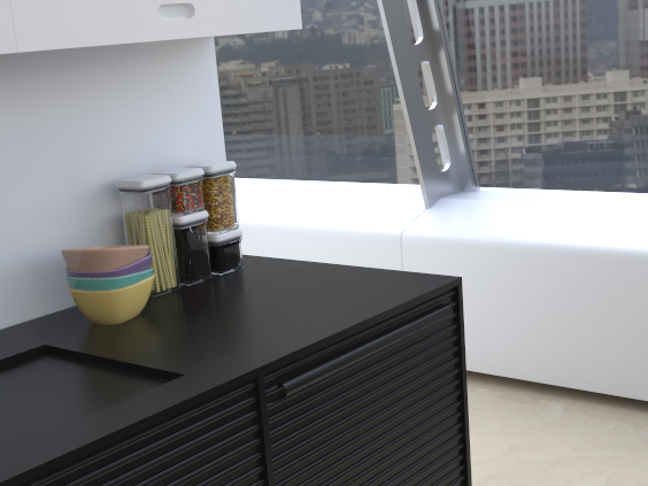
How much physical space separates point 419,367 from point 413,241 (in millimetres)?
1840

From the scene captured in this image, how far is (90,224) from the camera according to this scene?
108 inches

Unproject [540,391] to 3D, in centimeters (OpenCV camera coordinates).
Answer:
(89, 61, 418)

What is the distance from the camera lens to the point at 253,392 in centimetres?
209

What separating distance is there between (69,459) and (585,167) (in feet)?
10.2

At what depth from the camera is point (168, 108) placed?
293 cm

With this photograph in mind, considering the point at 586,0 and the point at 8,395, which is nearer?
the point at 8,395

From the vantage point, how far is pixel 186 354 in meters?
2.20

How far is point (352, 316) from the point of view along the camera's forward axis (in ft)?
7.84

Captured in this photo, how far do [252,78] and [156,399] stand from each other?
3.49 m

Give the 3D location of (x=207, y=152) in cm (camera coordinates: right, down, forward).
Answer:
(-35, -27, 306)

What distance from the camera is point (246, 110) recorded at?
5.37 metres

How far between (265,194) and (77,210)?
254 centimetres

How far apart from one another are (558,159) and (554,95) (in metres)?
0.29

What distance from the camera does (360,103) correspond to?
4.89 m

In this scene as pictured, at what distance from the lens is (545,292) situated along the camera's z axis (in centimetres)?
402

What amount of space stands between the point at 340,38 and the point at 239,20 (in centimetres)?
219

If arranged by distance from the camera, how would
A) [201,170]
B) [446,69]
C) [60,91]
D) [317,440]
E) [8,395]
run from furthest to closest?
1. [446,69]
2. [201,170]
3. [60,91]
4. [317,440]
5. [8,395]

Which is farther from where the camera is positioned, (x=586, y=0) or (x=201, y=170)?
(x=586, y=0)

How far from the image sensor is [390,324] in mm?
2448

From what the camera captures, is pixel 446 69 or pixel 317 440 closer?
pixel 317 440

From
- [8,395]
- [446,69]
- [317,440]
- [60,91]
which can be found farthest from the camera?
[446,69]

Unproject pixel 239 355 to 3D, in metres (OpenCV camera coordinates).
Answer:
(-0.18, 0.24, 2.16)
